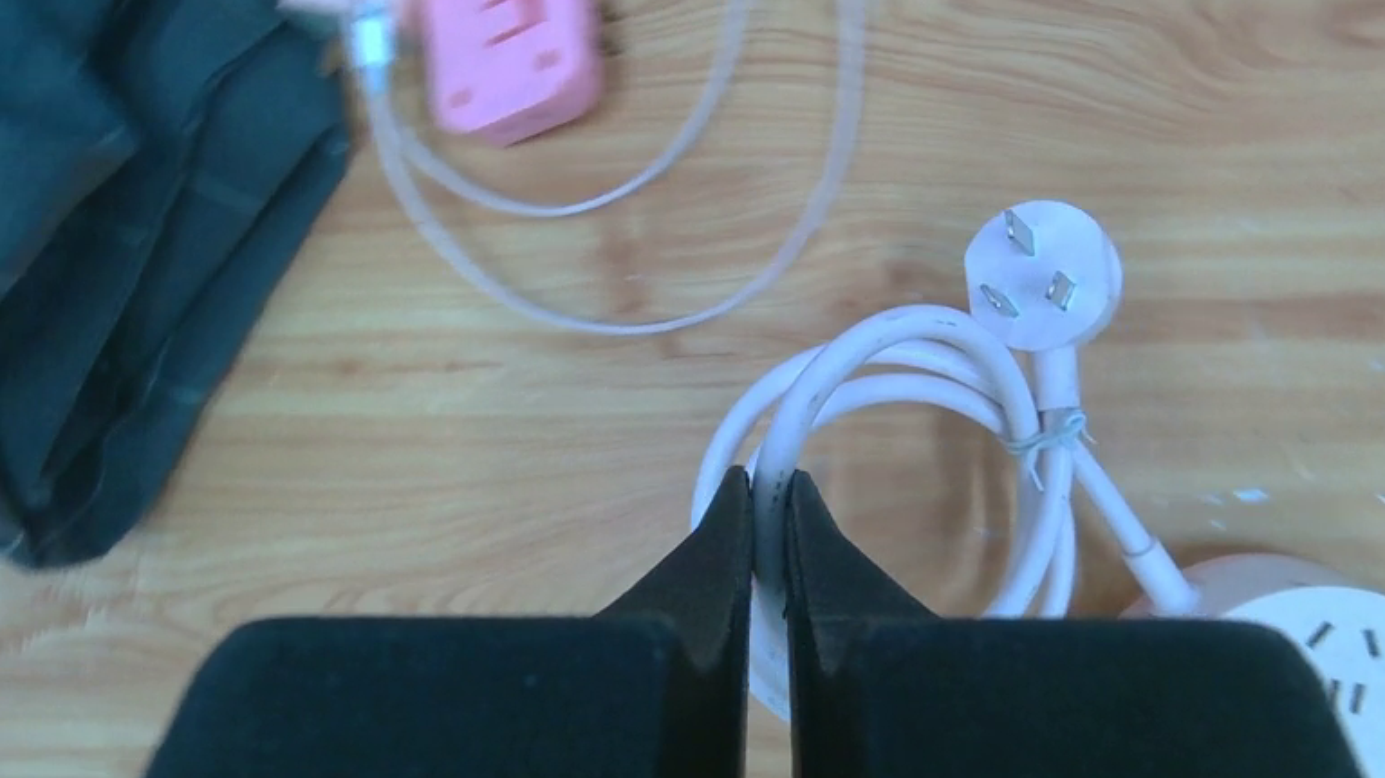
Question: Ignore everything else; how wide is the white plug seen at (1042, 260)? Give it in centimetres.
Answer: That'd be about 4 cm.

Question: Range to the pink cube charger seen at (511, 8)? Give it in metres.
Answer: That's 0.25 m.

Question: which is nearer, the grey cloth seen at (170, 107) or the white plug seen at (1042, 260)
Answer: The closer one is the white plug.

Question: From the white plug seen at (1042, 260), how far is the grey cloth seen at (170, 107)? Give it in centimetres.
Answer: I'd say 26 cm.

